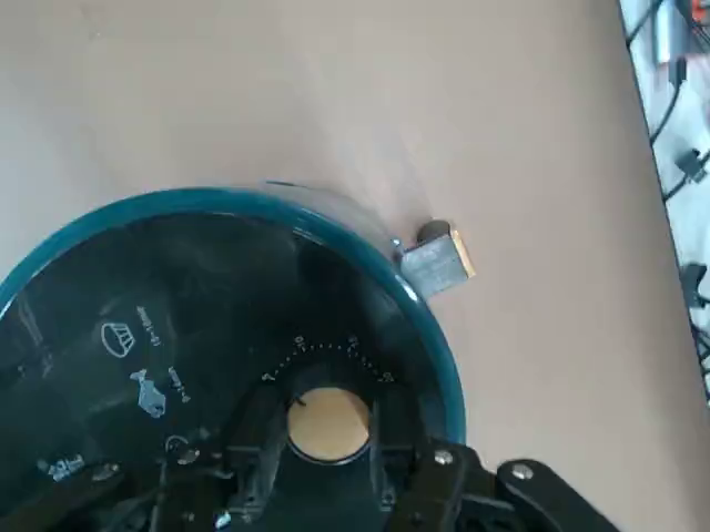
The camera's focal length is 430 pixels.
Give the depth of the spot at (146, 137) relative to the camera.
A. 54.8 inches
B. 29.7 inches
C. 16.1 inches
C
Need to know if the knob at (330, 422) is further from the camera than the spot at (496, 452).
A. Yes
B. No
B
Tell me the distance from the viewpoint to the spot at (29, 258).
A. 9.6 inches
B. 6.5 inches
B
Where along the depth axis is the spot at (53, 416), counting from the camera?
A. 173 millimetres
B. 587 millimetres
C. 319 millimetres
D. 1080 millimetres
A
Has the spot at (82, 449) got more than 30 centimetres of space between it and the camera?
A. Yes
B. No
B
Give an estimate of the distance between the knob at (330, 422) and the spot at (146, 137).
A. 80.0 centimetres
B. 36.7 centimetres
B
